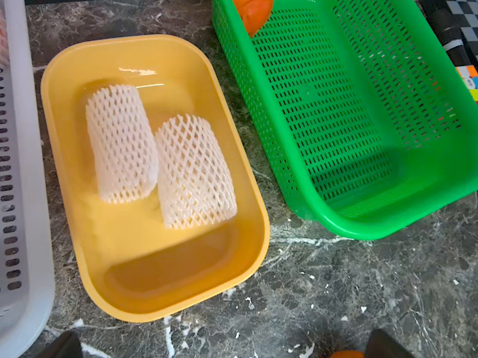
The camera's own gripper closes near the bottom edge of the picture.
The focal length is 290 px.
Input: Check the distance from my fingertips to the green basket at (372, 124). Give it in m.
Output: 0.418 m.
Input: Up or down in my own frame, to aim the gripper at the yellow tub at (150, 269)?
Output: Down.
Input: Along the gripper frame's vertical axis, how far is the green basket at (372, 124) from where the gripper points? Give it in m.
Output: Down: 0.038 m.
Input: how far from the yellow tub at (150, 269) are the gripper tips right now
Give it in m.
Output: 0.211 m.
